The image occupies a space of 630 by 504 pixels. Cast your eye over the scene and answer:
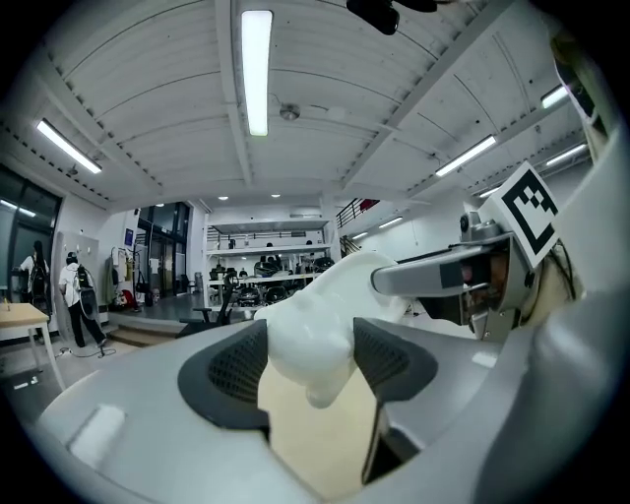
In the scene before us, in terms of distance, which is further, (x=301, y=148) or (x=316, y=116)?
(x=301, y=148)

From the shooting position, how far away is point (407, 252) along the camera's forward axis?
5.169m

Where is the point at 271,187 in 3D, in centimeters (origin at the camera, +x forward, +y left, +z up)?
(273.9, 80.5, 122.8)

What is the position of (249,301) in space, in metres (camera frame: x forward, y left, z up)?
(1.847, 0.839, -0.696)

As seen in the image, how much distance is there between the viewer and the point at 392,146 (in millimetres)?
2006

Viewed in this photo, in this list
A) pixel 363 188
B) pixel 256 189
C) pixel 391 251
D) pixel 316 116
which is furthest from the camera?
pixel 391 251

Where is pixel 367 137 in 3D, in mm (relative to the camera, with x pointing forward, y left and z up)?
(1849, -835, 1700)

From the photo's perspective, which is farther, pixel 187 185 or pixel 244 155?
pixel 187 185

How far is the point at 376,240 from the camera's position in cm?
664.6

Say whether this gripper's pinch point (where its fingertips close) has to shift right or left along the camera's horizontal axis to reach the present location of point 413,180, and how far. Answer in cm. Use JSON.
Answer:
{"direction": "right", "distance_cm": 251.2}

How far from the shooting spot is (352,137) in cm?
186.5

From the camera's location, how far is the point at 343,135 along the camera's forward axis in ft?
5.991

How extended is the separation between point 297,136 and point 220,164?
136.6 cm

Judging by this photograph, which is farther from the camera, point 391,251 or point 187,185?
point 391,251

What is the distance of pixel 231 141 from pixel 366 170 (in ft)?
8.125

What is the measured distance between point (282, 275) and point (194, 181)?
2.479 metres

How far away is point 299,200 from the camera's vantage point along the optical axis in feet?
18.682

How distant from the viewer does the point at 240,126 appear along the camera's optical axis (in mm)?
1304

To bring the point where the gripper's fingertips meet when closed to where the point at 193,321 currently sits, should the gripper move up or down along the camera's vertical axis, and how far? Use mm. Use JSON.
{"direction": "down", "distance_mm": 650}

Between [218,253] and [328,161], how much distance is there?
234.9 centimetres

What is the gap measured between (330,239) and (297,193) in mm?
1219

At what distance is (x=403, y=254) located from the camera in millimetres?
5361

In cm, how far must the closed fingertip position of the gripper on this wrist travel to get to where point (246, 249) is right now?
207.9

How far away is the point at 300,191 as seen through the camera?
115.20 inches

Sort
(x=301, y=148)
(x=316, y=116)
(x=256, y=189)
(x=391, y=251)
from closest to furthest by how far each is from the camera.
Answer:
(x=316, y=116), (x=301, y=148), (x=256, y=189), (x=391, y=251)

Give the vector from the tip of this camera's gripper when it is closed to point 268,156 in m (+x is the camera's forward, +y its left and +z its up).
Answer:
(2.008, 0.718, 1.573)

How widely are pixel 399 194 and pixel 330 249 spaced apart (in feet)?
8.779
